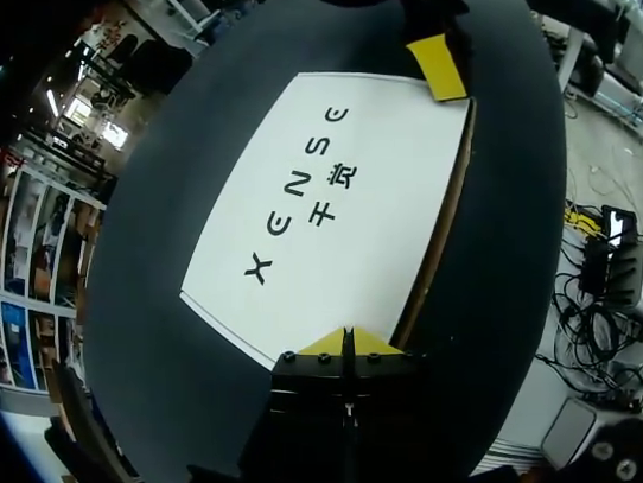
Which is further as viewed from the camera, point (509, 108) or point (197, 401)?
point (197, 401)

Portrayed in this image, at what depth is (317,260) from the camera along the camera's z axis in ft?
0.465

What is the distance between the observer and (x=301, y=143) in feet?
0.558

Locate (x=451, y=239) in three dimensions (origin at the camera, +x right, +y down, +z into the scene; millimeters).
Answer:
(81, -2, 141)

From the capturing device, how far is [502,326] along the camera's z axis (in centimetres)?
11.5

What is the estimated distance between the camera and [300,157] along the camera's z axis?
167mm

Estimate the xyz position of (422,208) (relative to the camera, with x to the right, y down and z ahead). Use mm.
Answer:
(53, -18, 124)

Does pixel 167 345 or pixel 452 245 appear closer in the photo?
pixel 452 245

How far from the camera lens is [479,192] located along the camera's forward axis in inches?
5.53

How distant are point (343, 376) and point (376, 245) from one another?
0.075 m

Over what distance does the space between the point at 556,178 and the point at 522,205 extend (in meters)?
0.045

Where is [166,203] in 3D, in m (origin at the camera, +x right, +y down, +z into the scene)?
(-0.206, -0.049, 0.283)

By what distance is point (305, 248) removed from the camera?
14.7cm

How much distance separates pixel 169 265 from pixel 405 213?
25.4 centimetres

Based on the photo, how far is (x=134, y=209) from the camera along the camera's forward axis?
13.05 inches

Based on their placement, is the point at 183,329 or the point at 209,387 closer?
the point at 209,387

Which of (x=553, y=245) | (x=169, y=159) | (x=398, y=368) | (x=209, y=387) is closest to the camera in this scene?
(x=398, y=368)

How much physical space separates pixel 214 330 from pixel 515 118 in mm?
315

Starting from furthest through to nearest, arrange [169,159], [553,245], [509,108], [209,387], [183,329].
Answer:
[169,159] > [183,329] > [209,387] > [509,108] > [553,245]

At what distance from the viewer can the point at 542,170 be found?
123 millimetres

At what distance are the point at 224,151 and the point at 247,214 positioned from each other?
13.2cm

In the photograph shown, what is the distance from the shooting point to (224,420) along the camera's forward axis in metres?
0.171
